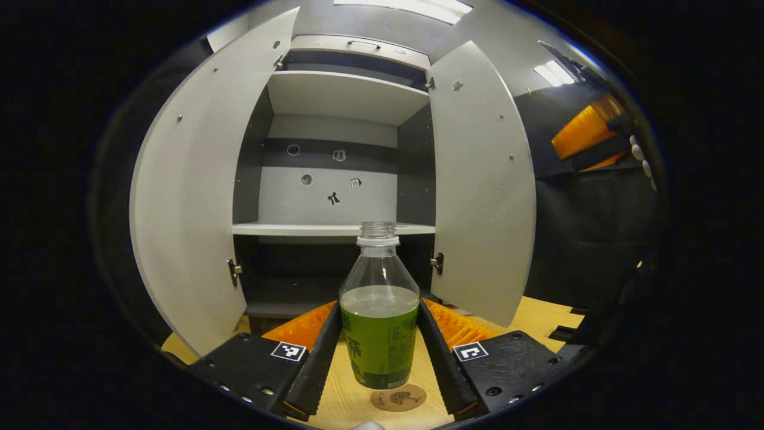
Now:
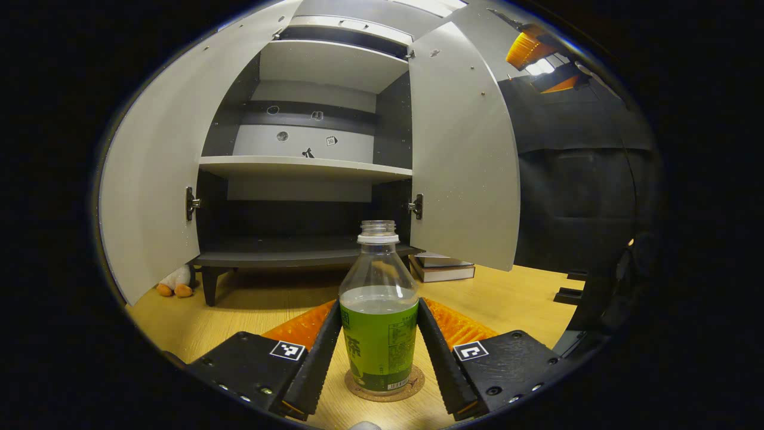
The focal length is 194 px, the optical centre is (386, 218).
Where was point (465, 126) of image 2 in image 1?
[488, 194]
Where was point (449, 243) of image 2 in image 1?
[463, 299]
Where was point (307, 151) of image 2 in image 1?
[332, 196]
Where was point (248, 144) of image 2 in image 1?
[273, 189]
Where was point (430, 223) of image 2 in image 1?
[449, 277]
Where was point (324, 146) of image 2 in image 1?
[349, 188]
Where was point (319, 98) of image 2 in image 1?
[338, 136]
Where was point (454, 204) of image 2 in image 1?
[471, 269]
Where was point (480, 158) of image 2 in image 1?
[499, 233]
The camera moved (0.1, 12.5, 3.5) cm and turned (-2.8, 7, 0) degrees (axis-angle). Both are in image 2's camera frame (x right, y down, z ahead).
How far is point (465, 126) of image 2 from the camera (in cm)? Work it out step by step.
Same point in image 1: (488, 194)
Lens distortion: too large to triangulate
Estimated depth ≈ 29.1 cm
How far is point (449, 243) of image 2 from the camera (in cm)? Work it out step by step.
Same point in image 1: (463, 299)
Lens distortion: too large to triangulate
Estimated depth ≈ 34.3 cm
